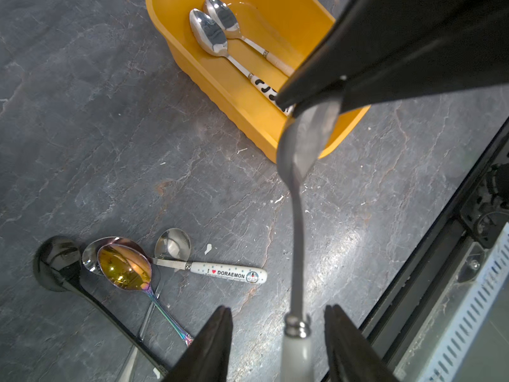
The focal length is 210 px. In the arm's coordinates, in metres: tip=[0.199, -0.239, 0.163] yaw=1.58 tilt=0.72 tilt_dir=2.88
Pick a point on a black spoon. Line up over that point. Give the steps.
Black spoon: at (58, 253)
Going straight down, the gripper lands at: (277, 314)
Gap right in the picture ~ -0.181 m
Gap up in the picture ~ 0.021 m
Picture right, in the arm's axes = (cos(yaw), sin(yaw)) = (cos(1.58), sin(1.58)) = (-0.009, 1.000)
Picture up, in the arm's axes = (-sin(yaw), cos(yaw)) = (-1.000, -0.009)
Move = gap right * picture right + gap up * picture up = -0.181 * (-0.009, 1.000) + 0.021 * (-1.000, -0.009) = (-0.019, -0.181) m
New position = tip + move = (0.199, -0.239) + (-0.019, -0.181) = (0.180, -0.420) m
Distance to move = sqrt((-0.019)**2 + (-0.181)**2) = 0.182 m
Lined up to begin with (within 0.02 m)? 0.182 >= 0.02, so no
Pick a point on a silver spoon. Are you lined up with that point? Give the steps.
Silver spoon: at (172, 248)
Going straight down, the gripper lands at: (277, 314)
Gap right in the picture ~ -0.078 m
Gap up in the picture ~ 0.025 m
Picture right, in the arm's axes = (cos(yaw), sin(yaw)) = (cos(1.58), sin(1.58)) = (-0.009, 1.000)
Picture up, in the arm's axes = (-sin(yaw), cos(yaw)) = (-1.000, -0.009)
Move = gap right * picture right + gap up * picture up = -0.078 * (-0.009, 1.000) + 0.025 * (-1.000, -0.009) = (-0.024, -0.078) m
New position = tip + move = (0.199, -0.239) + (-0.024, -0.078) = (0.175, -0.317) m
Distance to move = sqrt((-0.024)**2 + (-0.078)**2) = 0.082 m
Lined up (within 0.02 m)? 0.082 >= 0.02, so no
